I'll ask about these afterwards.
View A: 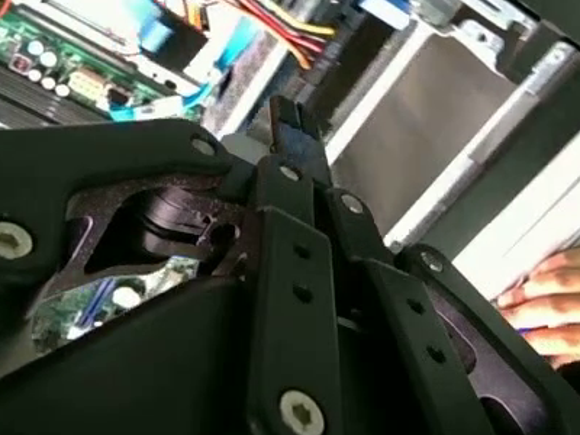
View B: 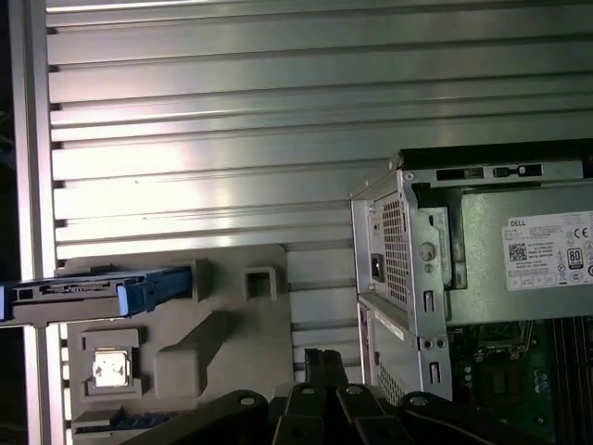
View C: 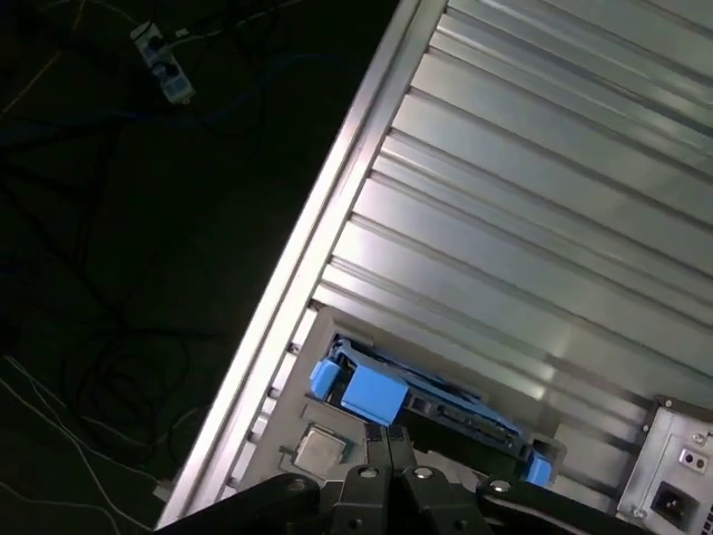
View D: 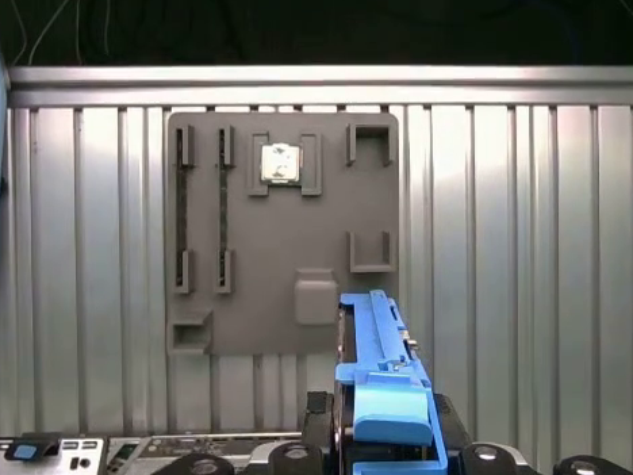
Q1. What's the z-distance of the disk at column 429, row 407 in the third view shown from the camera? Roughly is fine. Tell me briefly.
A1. Maybe 8 inches.

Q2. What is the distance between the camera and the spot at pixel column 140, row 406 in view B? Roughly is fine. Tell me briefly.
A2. I'd say 14 inches.

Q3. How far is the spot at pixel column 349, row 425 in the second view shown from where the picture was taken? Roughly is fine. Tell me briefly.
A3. Approximately 4 inches.

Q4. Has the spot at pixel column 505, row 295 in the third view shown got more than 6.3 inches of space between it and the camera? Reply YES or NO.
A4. YES

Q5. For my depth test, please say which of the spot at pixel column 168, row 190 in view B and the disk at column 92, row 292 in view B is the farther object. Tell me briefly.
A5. The spot at pixel column 168, row 190 in view B is further away.

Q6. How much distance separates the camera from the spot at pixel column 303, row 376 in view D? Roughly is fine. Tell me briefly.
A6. Depth: 20 inches.

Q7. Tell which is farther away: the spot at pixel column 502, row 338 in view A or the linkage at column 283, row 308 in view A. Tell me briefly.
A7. The spot at pixel column 502, row 338 in view A, I'd say.

